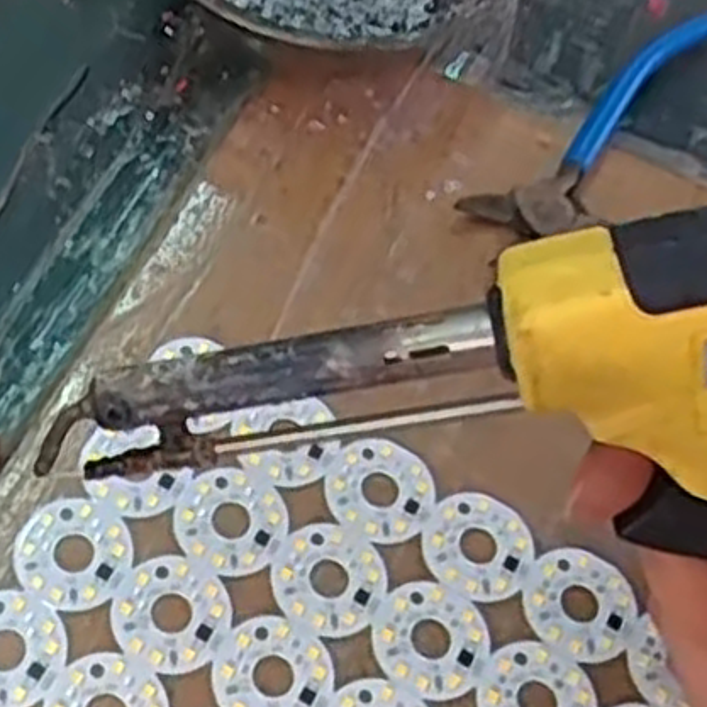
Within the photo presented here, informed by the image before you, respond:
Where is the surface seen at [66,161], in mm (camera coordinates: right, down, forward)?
(-95, -64, 370)

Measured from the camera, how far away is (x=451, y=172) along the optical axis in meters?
0.391

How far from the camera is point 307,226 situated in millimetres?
368

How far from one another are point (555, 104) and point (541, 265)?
220 millimetres

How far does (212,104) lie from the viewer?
39.2cm

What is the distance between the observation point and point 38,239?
13.84 inches

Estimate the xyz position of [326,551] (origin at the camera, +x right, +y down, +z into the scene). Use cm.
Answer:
(-0.8, 5.4, 31.1)

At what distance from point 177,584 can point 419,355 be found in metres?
0.111

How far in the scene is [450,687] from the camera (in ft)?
0.979

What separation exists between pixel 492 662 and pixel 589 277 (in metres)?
0.132

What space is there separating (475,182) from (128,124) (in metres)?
0.119

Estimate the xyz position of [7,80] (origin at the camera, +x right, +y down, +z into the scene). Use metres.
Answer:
(-0.119, -0.095, 0.382)

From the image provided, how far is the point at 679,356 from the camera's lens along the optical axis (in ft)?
0.700

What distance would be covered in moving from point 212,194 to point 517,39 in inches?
5.58

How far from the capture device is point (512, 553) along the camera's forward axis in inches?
12.59

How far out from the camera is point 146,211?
36.4 centimetres

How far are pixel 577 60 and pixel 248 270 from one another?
16.2 cm

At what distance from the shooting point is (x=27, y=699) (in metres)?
0.275
